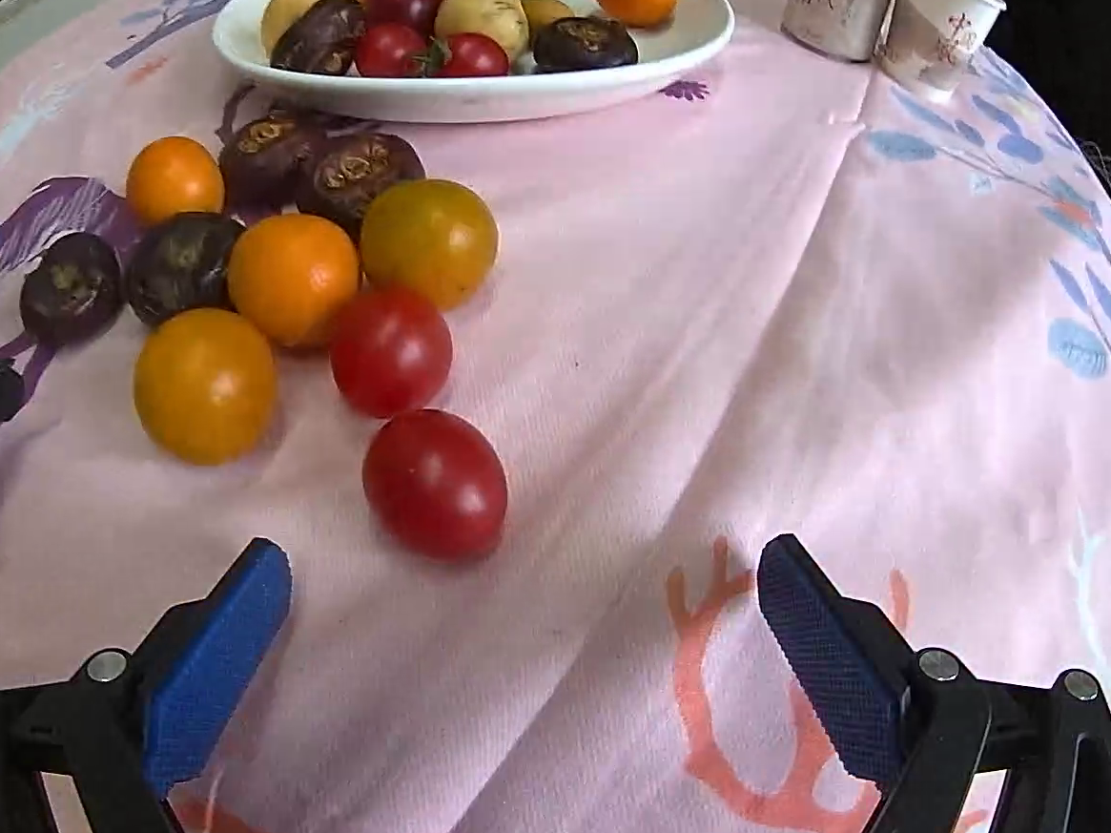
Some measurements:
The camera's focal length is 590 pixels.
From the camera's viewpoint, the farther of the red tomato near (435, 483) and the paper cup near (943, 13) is the paper cup.
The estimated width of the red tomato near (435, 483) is 3.0cm.
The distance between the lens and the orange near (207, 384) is 11.4cm.
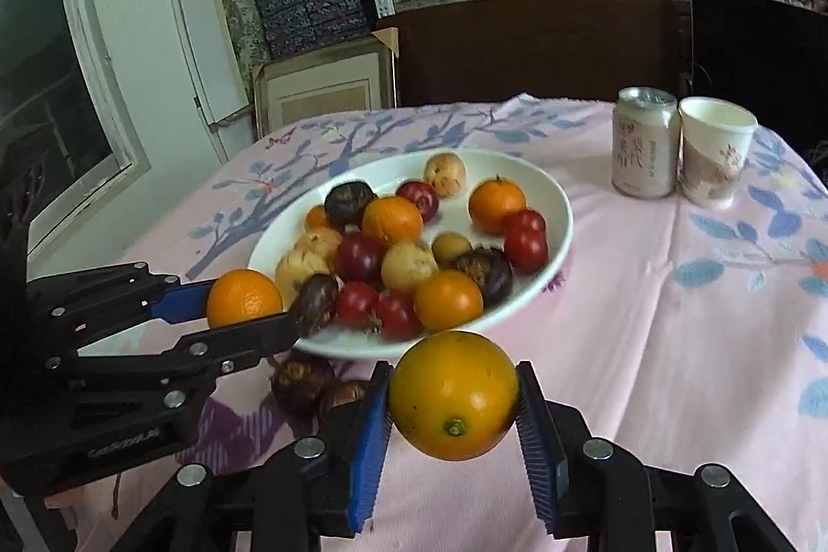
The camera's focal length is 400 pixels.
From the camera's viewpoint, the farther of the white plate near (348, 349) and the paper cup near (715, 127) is the paper cup.
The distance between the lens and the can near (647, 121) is 29.0cm.
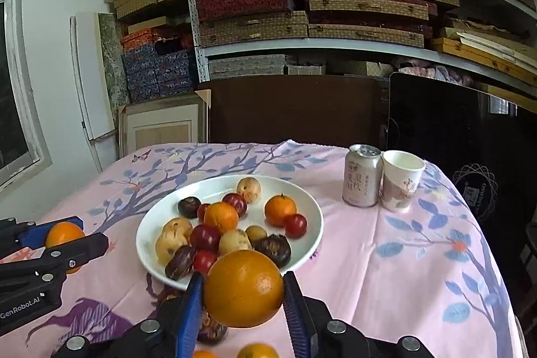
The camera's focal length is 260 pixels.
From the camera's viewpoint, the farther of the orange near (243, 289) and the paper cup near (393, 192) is the paper cup.
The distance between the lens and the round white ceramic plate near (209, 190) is 43.9cm.
